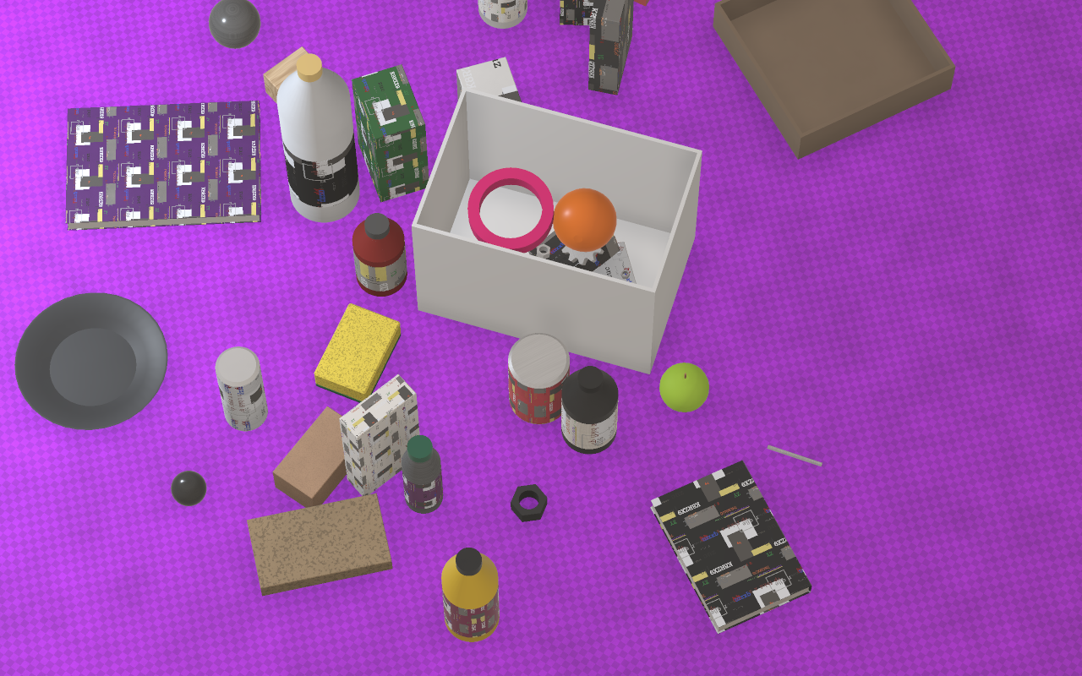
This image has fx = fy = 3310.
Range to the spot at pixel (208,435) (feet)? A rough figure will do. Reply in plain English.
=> The z-distance from the camera to the spot at pixel (208,435) is 13 feet.
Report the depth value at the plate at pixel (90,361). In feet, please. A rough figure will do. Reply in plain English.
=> Looking through the camera, the plate at pixel (90,361) is about 13 feet away.
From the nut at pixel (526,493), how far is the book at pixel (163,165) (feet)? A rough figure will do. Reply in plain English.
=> The distance from the nut at pixel (526,493) to the book at pixel (163,165) is 2 feet.
